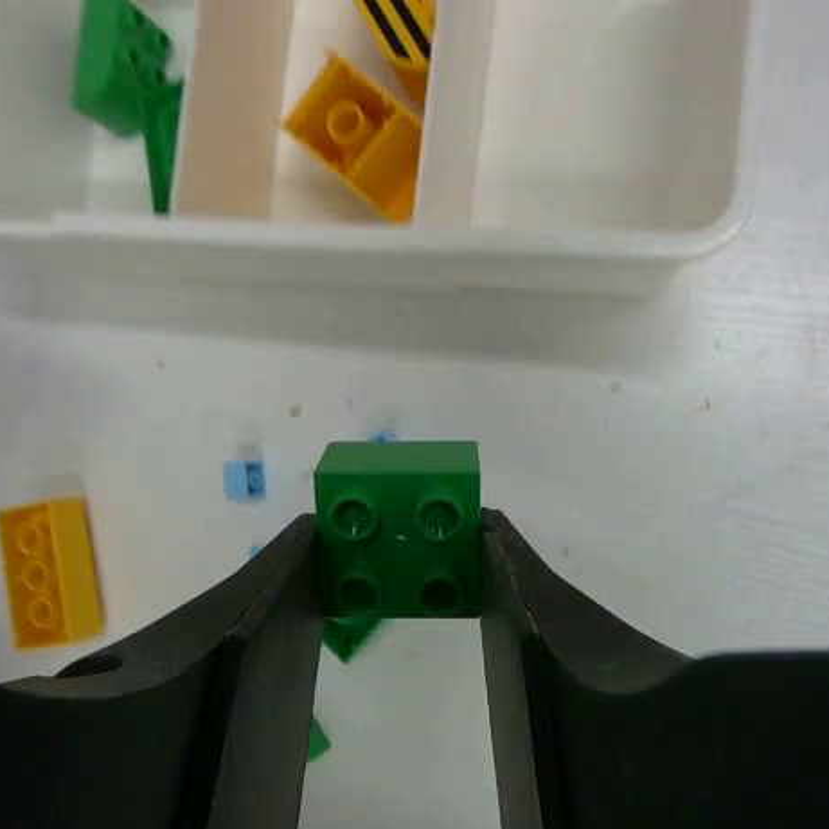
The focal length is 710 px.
For the yellow brick at <47, 543>, the width is 3.7 centimetres.
Side to side, the width of the green lego at <398, 504> is about 2.8 centimetres.
The camera sees the yellow brick at <47, 543> at a depth of 30.9 centimetres.
The longest visible dimension of the yellow brick at <47, 543> is 6.3 centimetres.
